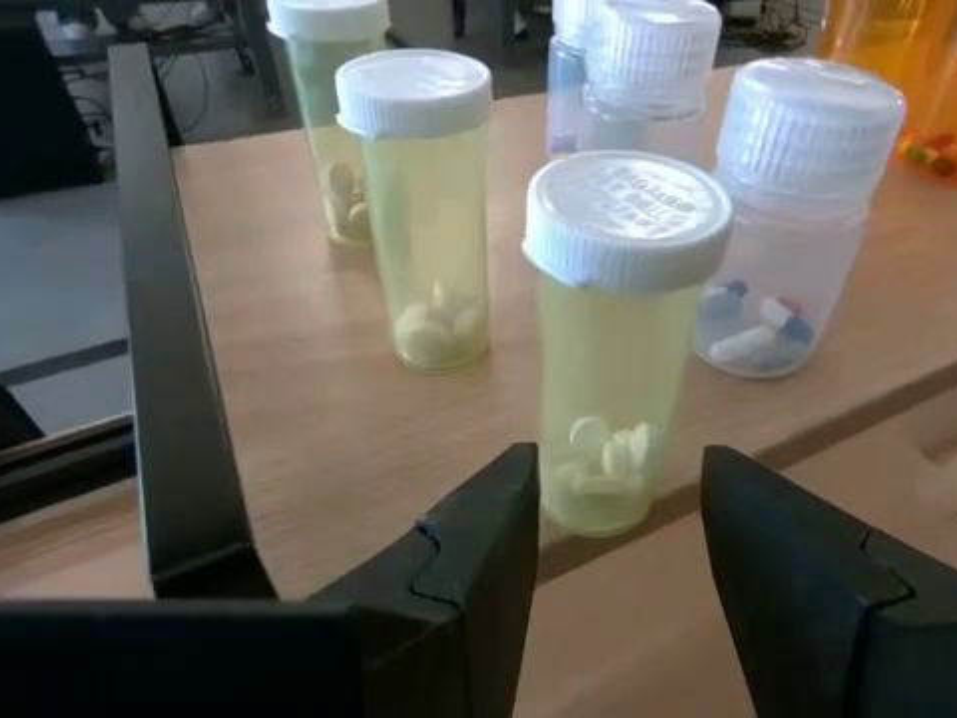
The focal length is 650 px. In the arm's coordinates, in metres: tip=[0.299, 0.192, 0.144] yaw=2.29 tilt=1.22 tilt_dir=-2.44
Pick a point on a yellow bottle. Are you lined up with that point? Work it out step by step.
Yellow bottle: pixel (617, 342)
Spot straight below the gripper: (632, 477)
Error right in the picture: about -0.004 m
Error up in the picture: about 0.003 m
Picture right, in the arm's axes = (cos(yaw), sin(yaw)) = (cos(2.29), sin(2.29)) = (-0.659, 0.752)
Picture up, in the arm's axes = (-sin(yaw), cos(yaw)) = (-0.752, -0.659)
Move = error right * picture right + error up * picture up = -0.004 * (-0.659, 0.752) + 0.003 * (-0.752, -0.659) = (0.000, -0.005) m
Goal = tip + move = (0.299, 0.192) + (0.000, -0.005) = (0.299, 0.187) m
Distance to move = sqrt(0.000^2 + (-0.005)^2) = 0.005 m
Lined up (within 0.02 m)? 0.005 < 0.02, so yes
